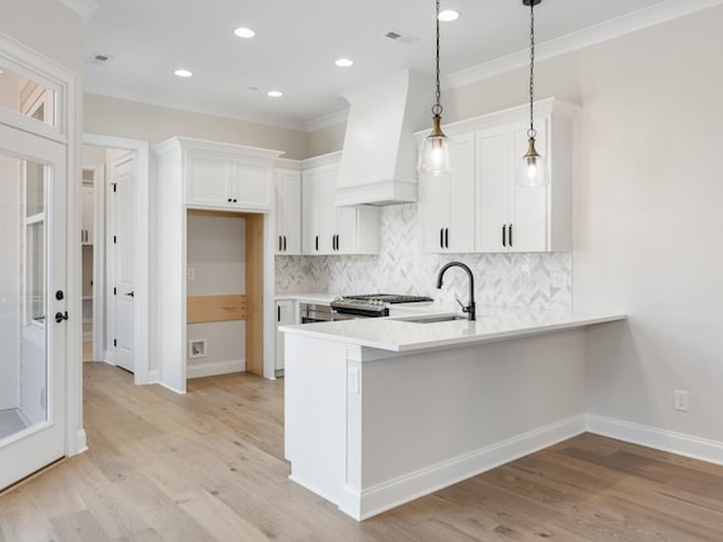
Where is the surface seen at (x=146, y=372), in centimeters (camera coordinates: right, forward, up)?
(-221, 568, -105)

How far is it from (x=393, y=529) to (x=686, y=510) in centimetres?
153

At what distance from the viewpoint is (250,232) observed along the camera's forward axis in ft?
20.7

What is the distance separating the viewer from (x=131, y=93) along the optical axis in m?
5.50

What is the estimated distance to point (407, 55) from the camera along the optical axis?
4537 mm

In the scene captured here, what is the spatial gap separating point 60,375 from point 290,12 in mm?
2791

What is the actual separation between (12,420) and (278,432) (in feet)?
5.64

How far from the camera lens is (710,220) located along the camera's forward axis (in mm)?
3508

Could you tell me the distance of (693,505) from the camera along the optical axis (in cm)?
288

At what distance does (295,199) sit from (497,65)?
272 cm

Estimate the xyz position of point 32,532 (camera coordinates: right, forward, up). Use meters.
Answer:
(-1.53, 2.57, -1.22)

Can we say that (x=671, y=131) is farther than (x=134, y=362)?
No

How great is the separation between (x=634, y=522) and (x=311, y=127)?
214 inches

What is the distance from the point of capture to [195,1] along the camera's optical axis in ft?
11.8

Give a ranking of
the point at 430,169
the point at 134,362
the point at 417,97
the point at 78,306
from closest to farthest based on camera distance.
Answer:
the point at 430,169, the point at 78,306, the point at 417,97, the point at 134,362

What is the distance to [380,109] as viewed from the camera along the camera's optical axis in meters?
5.15

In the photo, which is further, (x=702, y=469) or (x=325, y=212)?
(x=325, y=212)

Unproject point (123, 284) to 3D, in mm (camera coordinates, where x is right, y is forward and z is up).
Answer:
(-2777, 6451, -164)

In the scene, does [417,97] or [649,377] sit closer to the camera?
[649,377]

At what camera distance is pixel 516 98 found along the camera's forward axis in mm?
4536

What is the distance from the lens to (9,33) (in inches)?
118

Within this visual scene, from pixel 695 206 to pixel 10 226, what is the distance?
4.17 metres

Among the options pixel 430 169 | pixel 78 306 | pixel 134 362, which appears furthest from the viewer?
pixel 134 362
